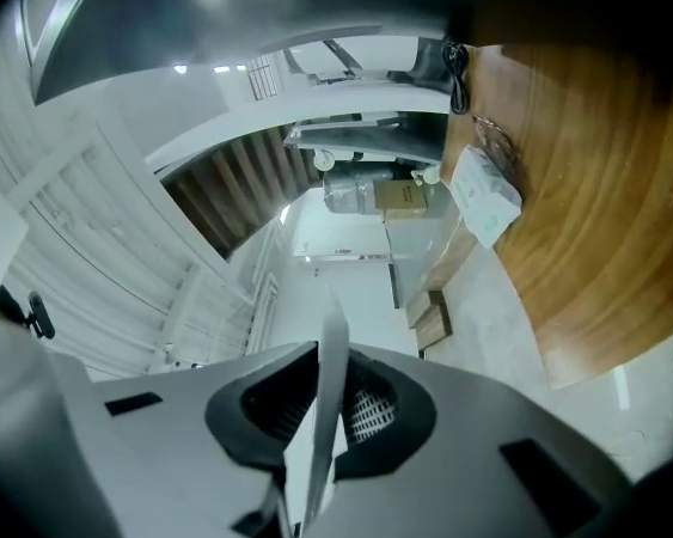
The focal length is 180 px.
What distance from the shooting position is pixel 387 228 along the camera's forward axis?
3.768 metres

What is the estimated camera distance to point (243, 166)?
75.40 inches

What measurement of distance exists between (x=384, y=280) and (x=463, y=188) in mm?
3142

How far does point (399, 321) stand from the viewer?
290.1 cm

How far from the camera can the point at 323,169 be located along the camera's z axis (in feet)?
3.402

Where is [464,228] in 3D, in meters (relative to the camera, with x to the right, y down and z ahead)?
(0.954, -0.285, 1.186)

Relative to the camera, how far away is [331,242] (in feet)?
12.799

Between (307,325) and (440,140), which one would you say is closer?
(440,140)

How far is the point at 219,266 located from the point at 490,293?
279.3 cm

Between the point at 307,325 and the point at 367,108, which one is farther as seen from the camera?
the point at 307,325

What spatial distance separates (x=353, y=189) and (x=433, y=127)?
3.688ft

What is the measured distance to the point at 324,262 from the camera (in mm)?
3766

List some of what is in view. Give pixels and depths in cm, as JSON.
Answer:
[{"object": "shelf", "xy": [363, 140], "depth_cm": 92.4}]

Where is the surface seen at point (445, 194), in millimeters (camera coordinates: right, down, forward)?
(868, -578, 1259)

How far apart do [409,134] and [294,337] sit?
3112 mm

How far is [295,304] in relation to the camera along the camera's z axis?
10.815 feet

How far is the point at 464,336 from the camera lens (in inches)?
59.46

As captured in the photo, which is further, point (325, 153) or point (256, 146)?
point (256, 146)
